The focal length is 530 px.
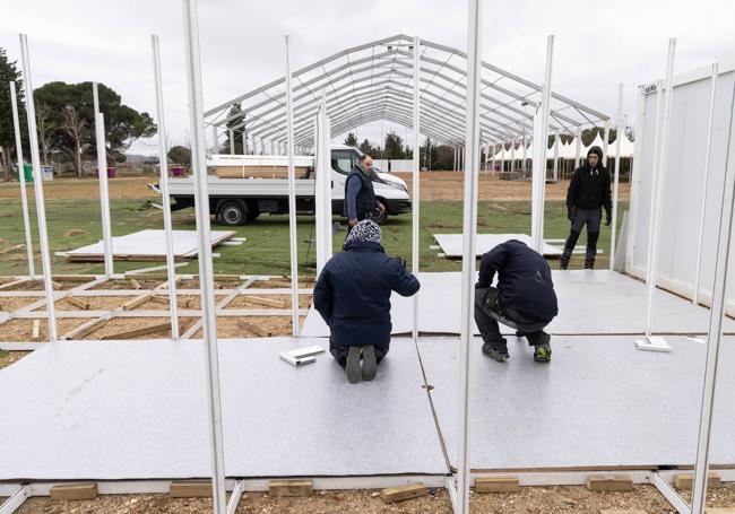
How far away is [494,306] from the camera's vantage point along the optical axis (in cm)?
432

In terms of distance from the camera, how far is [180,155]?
19828mm

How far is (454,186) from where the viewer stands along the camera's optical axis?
31.6 meters

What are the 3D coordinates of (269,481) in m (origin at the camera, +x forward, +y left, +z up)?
(2.71, 0.50, -1.15)

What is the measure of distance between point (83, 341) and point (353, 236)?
108 inches

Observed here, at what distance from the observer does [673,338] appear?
486 cm

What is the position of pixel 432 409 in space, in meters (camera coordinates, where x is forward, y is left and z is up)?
(3.44, -0.42, -0.99)

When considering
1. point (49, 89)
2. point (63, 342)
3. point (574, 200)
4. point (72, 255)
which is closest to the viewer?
point (63, 342)

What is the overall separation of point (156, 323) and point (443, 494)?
3.98 meters

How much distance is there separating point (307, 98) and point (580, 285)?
56.8 feet

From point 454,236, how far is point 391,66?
10.4 m

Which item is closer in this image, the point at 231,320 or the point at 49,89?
the point at 231,320

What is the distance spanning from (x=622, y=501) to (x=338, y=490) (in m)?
1.42

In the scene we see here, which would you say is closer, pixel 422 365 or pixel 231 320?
pixel 422 365

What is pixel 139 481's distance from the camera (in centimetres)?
272

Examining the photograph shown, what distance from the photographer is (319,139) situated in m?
5.83

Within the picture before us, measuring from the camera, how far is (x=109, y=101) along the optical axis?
51156 mm

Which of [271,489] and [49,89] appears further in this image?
[49,89]

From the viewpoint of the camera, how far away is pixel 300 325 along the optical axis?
548 cm

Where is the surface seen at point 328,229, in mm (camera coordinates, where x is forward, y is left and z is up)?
(5941, 436, 304)

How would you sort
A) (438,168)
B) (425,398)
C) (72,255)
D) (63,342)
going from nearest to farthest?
(425,398)
(63,342)
(72,255)
(438,168)

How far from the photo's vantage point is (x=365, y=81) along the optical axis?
22.3 metres

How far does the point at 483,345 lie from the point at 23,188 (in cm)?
597
